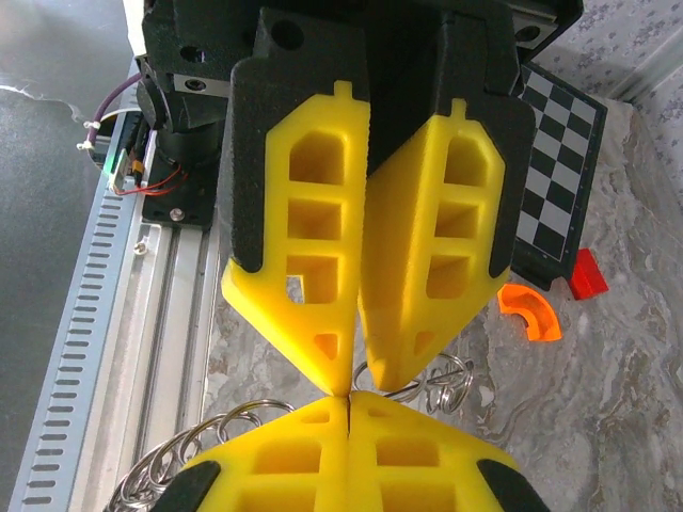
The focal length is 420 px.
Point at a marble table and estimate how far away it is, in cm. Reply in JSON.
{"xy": [630, 405], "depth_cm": 49.1}
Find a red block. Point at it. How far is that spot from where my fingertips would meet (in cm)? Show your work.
Where the fingertips would meet: pixel (347, 414), depth ≈ 9.3 cm
Red block: pixel (587, 275), depth ≈ 52.1 cm
Forward = object depth - fingertip depth = 52.1 - 9.3 = 42.8 cm
Right of the fingertips ≈ 30.7 cm
Down from the fingertips ≈ -1.1 cm
Straight-line distance = sqrt(forward^2 + right^2 + down^2) = sqrt(42.8^2 + 30.7^2 + (-1.1)^2) = 52.7 cm
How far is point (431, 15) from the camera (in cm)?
8.7
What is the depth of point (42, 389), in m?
0.348
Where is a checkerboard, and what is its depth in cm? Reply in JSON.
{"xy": [560, 160], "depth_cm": 58.4}
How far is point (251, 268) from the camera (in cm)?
7.9
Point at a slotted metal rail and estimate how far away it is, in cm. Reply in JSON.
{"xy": [97, 353], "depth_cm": 37.0}
